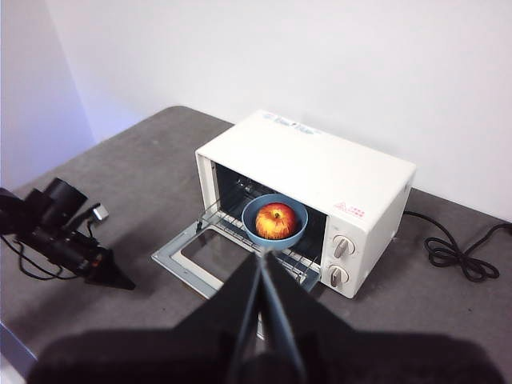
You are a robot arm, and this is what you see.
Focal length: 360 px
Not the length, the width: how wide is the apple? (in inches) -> 2.8 in
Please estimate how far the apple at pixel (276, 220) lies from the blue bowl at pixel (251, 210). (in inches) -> 2.5 in
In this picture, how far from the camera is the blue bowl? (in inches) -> 26.5 in
